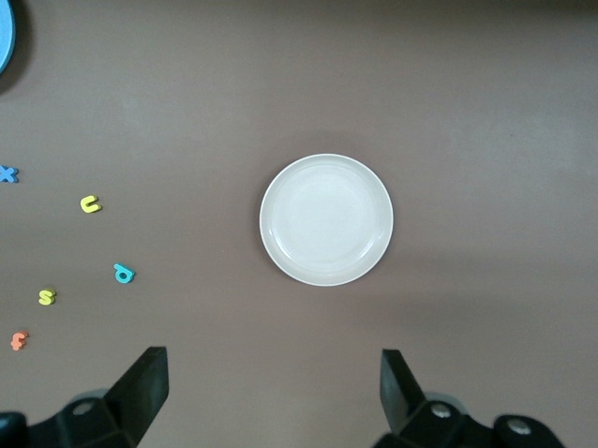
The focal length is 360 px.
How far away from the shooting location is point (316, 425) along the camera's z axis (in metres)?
0.61

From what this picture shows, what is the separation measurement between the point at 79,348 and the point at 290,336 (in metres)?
0.35

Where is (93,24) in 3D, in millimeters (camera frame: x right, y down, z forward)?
(-297, -287, 521)

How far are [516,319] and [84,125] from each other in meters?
0.74

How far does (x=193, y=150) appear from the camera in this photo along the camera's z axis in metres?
0.55

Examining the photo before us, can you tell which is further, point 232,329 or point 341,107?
point 232,329

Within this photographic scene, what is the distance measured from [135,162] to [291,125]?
24.3 cm

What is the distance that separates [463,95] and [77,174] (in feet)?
1.95

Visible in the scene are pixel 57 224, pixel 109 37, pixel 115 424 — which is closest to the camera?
pixel 115 424

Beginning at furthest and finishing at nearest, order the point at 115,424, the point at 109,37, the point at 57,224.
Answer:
the point at 57,224, the point at 109,37, the point at 115,424

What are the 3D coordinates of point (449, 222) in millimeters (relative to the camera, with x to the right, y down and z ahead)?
(234, -2, 562)

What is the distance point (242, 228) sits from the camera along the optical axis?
564mm

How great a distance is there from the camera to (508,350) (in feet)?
1.94

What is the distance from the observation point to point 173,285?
57.9 centimetres

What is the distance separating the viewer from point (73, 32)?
523 millimetres

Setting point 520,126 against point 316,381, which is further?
point 316,381

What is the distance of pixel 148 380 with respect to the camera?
13.1cm

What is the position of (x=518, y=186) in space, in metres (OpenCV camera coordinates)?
(0.339, -0.059, 0.553)

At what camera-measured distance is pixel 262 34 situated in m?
0.52

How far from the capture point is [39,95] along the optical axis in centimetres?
53.6

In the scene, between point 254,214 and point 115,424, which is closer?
point 115,424

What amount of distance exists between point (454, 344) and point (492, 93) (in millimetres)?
398

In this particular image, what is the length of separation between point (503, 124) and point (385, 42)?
21.5 cm
